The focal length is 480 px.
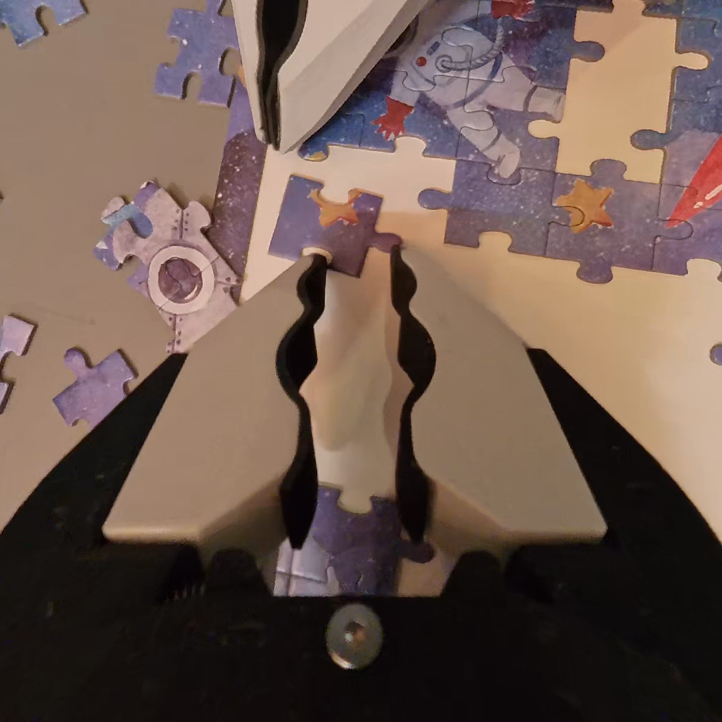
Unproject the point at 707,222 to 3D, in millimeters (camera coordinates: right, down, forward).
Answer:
(107, -44, 142)

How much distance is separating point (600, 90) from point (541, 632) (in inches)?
6.22

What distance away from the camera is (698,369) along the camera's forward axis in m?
0.144

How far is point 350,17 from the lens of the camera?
0.101 meters

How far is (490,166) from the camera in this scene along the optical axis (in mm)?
148

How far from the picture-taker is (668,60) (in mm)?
142

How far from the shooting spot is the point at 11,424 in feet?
0.533

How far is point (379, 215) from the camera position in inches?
5.94

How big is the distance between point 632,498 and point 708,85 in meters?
0.146

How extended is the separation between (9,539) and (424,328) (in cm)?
7.6

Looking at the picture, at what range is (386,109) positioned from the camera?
0.491 feet

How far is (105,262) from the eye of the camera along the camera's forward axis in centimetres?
15.8

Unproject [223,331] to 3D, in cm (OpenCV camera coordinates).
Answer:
(-2.9, -0.8, 10.1)

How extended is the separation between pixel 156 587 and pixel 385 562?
10.3cm

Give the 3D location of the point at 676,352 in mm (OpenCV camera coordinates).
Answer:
(96, -4, 145)

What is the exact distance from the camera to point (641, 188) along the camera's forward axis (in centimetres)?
14.4
